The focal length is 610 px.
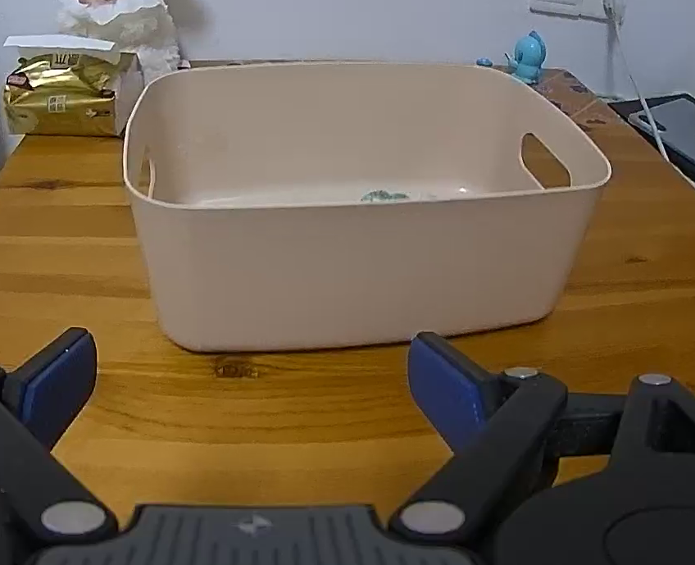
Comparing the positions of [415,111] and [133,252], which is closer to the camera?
[133,252]

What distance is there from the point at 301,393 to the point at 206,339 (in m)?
0.065

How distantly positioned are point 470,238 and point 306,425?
0.137 m

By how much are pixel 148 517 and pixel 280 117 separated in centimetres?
44.0

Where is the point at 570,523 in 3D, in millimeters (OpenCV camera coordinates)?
(26, 28, 63)

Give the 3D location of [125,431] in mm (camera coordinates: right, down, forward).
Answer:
(-120, 87, 321)

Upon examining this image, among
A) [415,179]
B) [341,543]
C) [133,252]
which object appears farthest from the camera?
[415,179]

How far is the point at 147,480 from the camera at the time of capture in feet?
0.978

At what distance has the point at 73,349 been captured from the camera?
0.415 ft

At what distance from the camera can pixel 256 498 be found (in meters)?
0.299

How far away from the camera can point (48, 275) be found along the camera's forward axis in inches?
16.33

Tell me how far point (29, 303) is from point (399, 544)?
39.8 centimetres

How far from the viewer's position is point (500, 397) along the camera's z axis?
0.374ft

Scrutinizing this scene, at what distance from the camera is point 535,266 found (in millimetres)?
365

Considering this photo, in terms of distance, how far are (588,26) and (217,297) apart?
0.777m

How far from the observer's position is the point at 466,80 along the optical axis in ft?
1.585

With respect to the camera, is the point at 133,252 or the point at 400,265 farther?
the point at 133,252

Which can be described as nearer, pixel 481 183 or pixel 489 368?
pixel 489 368

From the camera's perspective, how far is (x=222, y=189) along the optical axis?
496 millimetres

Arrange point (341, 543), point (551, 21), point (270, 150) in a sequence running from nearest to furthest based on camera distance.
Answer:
point (341, 543) → point (270, 150) → point (551, 21)

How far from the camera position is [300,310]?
0.348m

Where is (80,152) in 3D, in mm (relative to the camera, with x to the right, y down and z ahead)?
(-266, -127, 561)

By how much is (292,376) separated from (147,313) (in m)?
0.111
